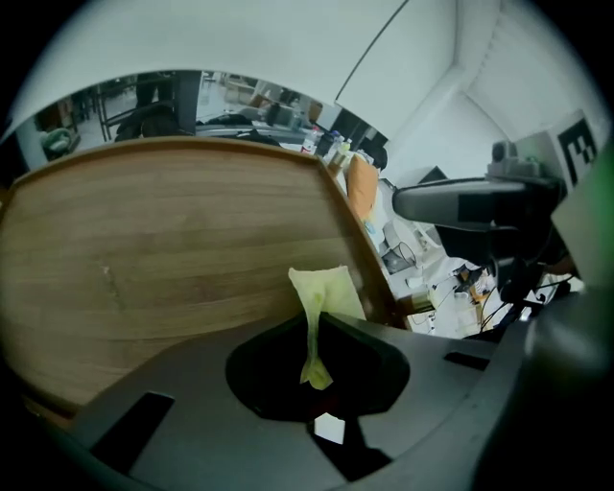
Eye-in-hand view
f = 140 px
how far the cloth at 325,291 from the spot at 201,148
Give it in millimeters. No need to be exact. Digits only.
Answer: 233
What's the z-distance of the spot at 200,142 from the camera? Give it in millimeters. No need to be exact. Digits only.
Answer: 139
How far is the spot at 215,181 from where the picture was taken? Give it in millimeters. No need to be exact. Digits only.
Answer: 138
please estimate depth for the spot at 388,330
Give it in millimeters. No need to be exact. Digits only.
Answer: 66
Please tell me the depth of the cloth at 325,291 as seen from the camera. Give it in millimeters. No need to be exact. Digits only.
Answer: 121
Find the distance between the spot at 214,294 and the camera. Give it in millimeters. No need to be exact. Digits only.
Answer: 95
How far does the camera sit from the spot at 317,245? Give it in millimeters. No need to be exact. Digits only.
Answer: 157
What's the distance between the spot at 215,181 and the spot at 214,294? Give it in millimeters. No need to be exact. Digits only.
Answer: 122
